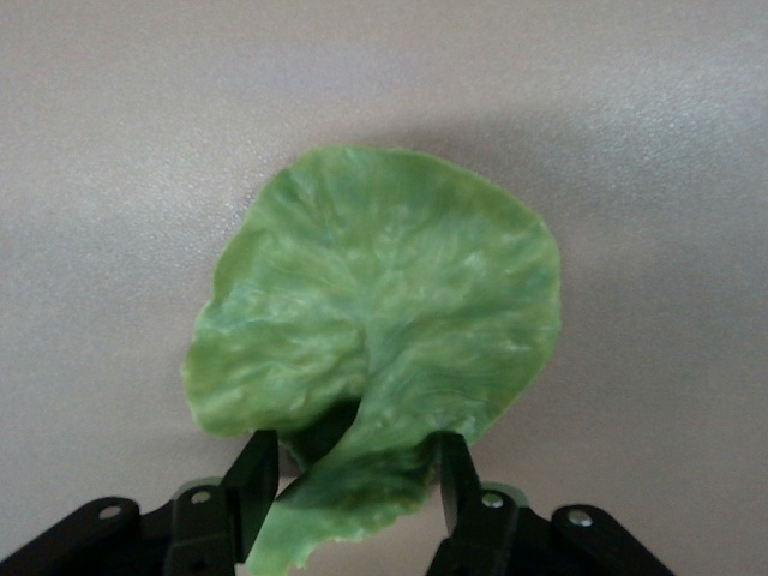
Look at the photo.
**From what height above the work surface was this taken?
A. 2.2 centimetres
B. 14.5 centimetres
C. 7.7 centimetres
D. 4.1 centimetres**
B.

